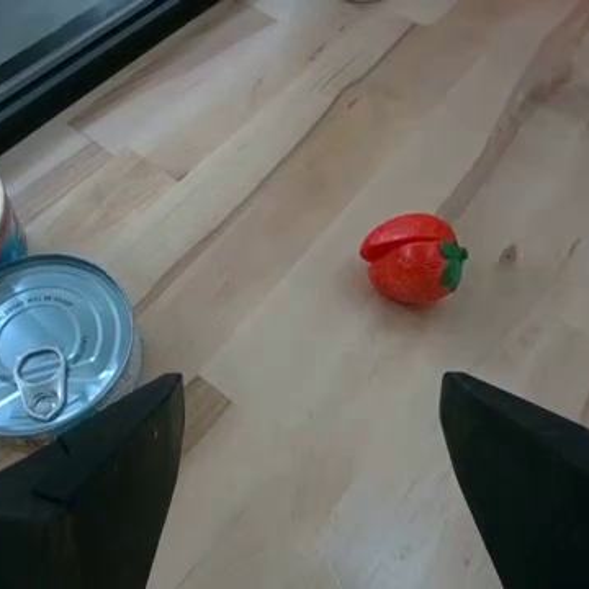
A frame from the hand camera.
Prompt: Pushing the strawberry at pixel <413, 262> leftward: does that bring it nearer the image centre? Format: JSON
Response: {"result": "yes"}

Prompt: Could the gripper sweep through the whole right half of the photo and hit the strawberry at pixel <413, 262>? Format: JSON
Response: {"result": "yes"}

